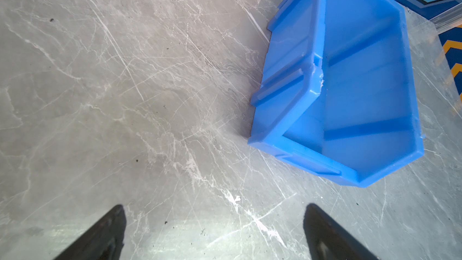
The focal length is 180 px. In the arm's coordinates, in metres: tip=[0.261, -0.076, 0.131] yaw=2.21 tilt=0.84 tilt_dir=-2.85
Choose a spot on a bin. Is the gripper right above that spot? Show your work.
Bin: at (337, 123)
Where the gripper would land: (175, 194)
Gap right in the picture ~ 0.235 m
Gap up in the picture ~ 0.085 m
Picture right, in the arm's axes = (cos(yaw), sin(yaw)) = (cos(2.21), sin(2.21)) = (-0.597, 0.803)
Picture up, in the arm's axes = (-sin(yaw), cos(yaw)) = (-0.803, -0.597)
Move = gap right * picture right + gap up * picture up = 0.235 * (-0.597, 0.803) + 0.085 * (-0.803, -0.597) = (-0.209, 0.138) m
New position = tip + move = (0.261, -0.076) + (-0.209, 0.138) = (0.052, 0.062) m
Length of the move = sqrt((-0.209)**2 + 0.138**2) = 0.250 m
Lined up (within 0.02 m)? 0.250 >= 0.02, so no
